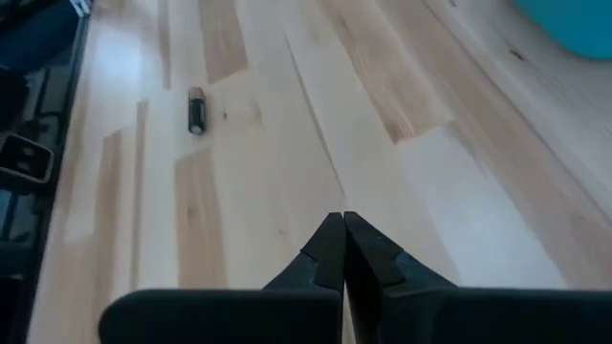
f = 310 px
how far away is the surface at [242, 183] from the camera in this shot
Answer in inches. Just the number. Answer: 9.4
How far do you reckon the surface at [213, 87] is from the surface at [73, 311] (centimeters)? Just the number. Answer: 22.3
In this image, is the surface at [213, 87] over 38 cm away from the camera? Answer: no
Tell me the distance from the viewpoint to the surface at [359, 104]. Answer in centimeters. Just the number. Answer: 23.7
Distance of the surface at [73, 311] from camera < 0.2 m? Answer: no
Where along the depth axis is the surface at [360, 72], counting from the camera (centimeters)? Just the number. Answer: 25.2
